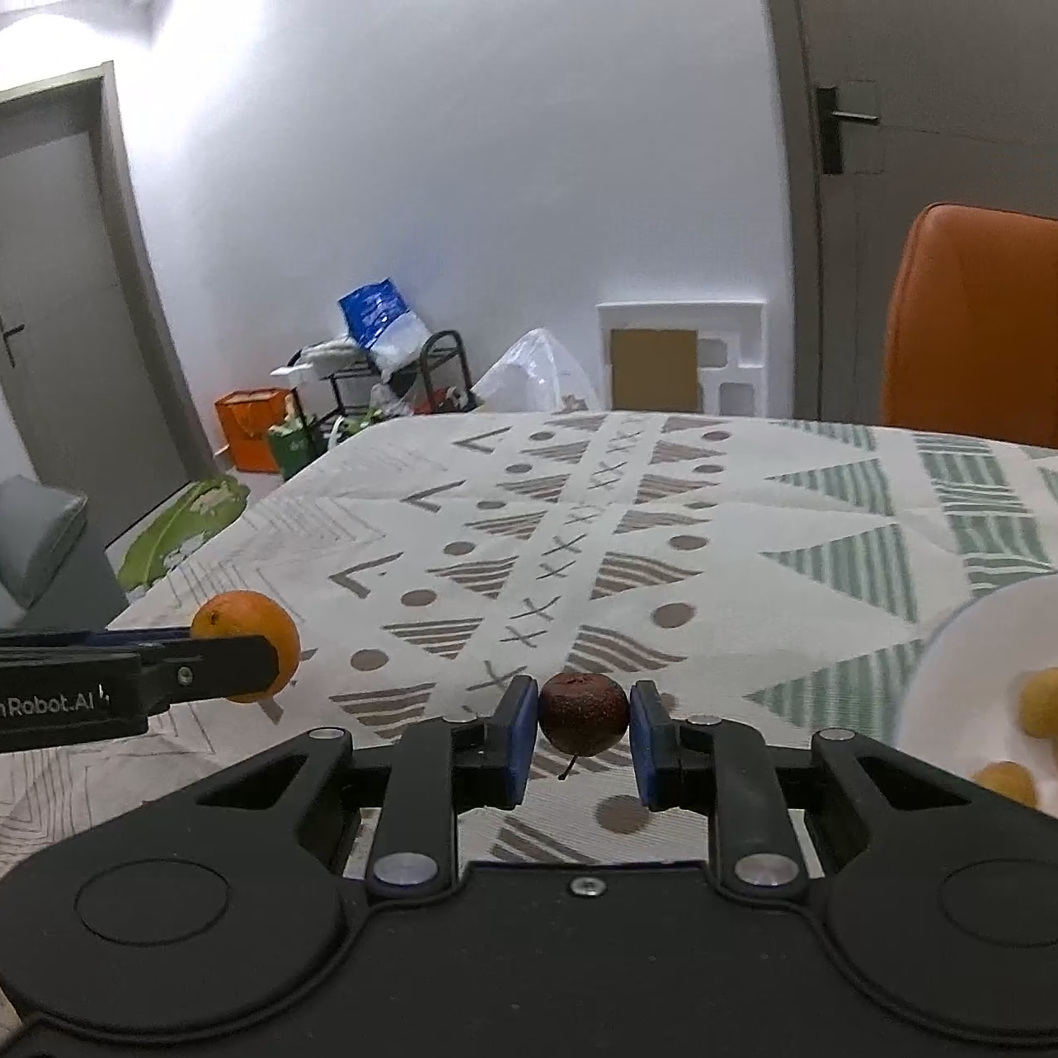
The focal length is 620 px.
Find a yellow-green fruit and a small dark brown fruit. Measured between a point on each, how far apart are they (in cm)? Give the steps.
Yellow-green fruit: at (1053, 693), depth ≈ 16.6 cm
Small dark brown fruit: at (580, 708), depth ≈ 12.5 cm
Gap across the image ≈ 16.6 cm
Depth gap = 16.6 − 12.5 = 4.1 cm
Distance = √(gap across the image² + depth gap²) = √(16.6² + 4.1²) = 17.1 cm
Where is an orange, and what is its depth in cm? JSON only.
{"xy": [232, 612], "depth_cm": 18.7}
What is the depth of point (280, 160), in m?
1.644
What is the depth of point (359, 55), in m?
1.358
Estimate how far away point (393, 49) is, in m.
1.326
